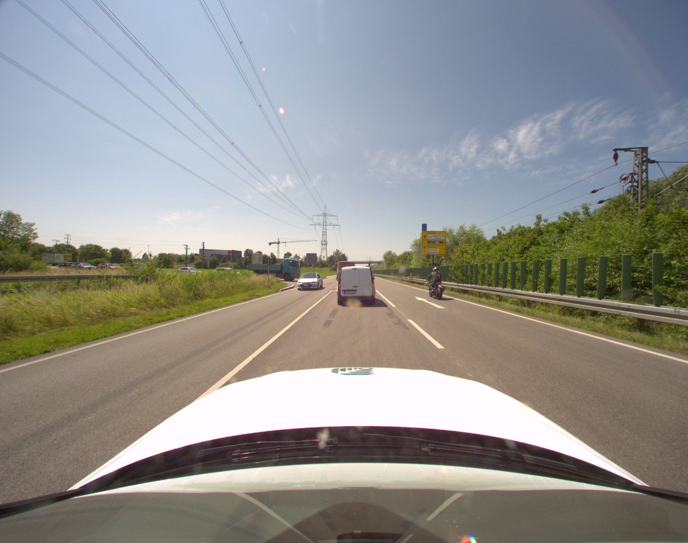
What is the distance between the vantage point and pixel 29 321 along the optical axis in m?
6.53

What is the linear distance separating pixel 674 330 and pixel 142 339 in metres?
12.0

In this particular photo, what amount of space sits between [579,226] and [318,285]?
57.4ft

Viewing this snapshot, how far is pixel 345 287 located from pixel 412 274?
20317mm

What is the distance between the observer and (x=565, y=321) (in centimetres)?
753

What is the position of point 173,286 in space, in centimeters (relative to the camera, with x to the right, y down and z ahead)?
(-885, 83, 1297)

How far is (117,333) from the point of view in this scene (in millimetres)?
6589

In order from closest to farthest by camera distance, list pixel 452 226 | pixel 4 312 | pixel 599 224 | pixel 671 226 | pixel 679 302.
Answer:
pixel 679 302 → pixel 4 312 → pixel 671 226 → pixel 599 224 → pixel 452 226

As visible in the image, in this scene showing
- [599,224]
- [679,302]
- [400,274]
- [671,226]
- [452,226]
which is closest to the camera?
[679,302]

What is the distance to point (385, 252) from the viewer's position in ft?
239

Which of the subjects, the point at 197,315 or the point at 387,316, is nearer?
the point at 387,316

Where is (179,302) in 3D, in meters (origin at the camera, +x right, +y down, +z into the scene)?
(-8.20, 1.54, 12.46)

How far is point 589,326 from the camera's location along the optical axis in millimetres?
6768

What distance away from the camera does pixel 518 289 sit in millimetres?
10957

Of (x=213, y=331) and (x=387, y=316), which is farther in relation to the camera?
(x=387, y=316)

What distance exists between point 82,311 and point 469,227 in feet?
98.4

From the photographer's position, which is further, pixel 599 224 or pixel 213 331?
pixel 599 224

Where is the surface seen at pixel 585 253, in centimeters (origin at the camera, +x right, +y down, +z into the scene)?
(861, -61, 935)

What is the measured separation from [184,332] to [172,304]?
6320 millimetres

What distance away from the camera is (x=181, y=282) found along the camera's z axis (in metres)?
14.1

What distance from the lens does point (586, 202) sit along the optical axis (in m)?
11.6

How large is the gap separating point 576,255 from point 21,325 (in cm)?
1726

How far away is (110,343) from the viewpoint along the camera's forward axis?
5725mm
